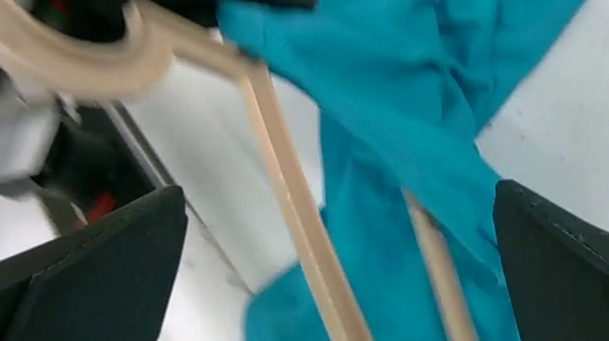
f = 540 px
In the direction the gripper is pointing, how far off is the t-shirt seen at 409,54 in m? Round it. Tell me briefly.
0.17 meters.
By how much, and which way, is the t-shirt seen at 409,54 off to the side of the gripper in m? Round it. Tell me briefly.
About 0.04 meters to the right, I think.
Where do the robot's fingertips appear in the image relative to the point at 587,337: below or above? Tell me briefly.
In the image, the robot's fingertips are above the point at 587,337.
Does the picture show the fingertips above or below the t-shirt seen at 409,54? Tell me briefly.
The fingertips appear below the t-shirt seen at 409,54 in the picture.
